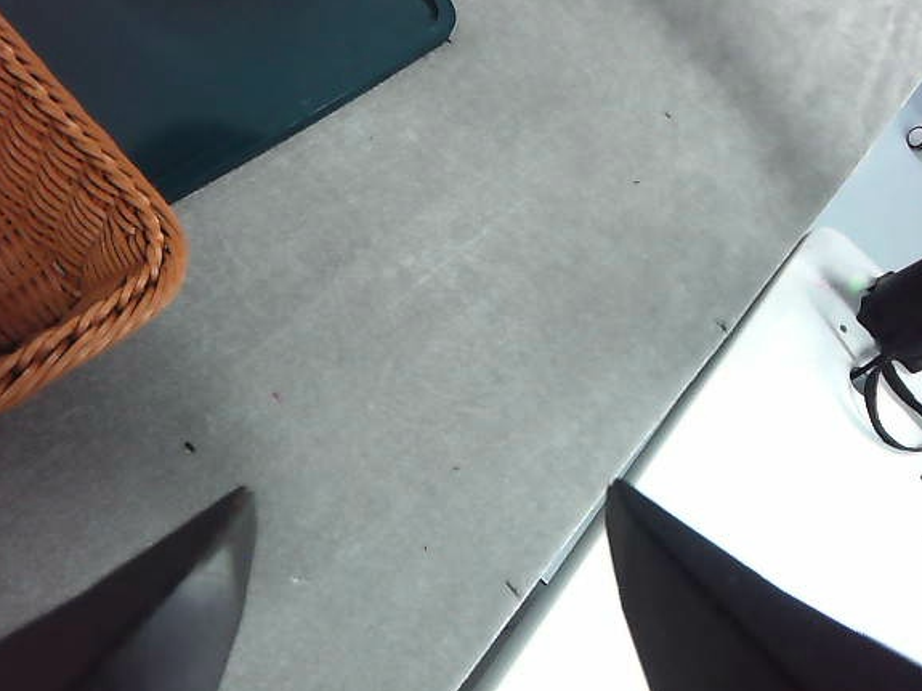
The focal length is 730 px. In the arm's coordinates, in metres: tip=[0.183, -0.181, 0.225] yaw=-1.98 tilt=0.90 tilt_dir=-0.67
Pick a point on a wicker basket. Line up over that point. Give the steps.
Wicker basket: pixel (60, 252)
Where the gripper would land: (283, 634)
Error right in the picture ≈ -0.109 m
Error up in the picture ≈ 0.143 m
Picture right, in the arm's axes = (cos(yaw), sin(yaw)) = (cos(-1.98), sin(-1.98)) = (-0.398, -0.917)
Picture up, in the arm's axes = (-sin(yaw), cos(yaw)) = (0.917, -0.398)
Move = error right × picture right + error up × picture up = -0.109 × (-0.398, -0.917) + 0.143 × (0.917, -0.398) = (0.175, 0.043) m
Target = tip + move = (0.183, -0.181) + (0.175, 0.043) = (0.358, -0.138) m
Distance to move = √(0.175² + 0.043²) = 0.180 m
Lined up already (within 0.02 m)? 0.180 ≥ 0.02, so no
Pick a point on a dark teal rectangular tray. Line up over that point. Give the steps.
Dark teal rectangular tray: pixel (202, 52)
Where the gripper would land: (283, 634)
Error right in the picture ≈ -0.071 m
Error up in the picture ≈ 0.281 m
Picture right, in the arm's axes = (cos(yaw), sin(yaw)) = (cos(-1.98), sin(-1.98)) = (-0.398, -0.917)
Picture up, in the arm's axes = (-sin(yaw), cos(yaw)) = (0.917, -0.398)
Move = error right × picture right + error up × picture up = -0.071 × (-0.398, -0.917) + 0.281 × (0.917, -0.398) = (0.286, -0.047) m
Target = tip + move = (0.183, -0.181) + (0.286, -0.047) = (0.469, -0.228) m
Distance to move = √(0.286² + (-0.047)²) = 0.290 m
Lined up already (within 0.02 m)? 0.290 ≥ 0.02, so no
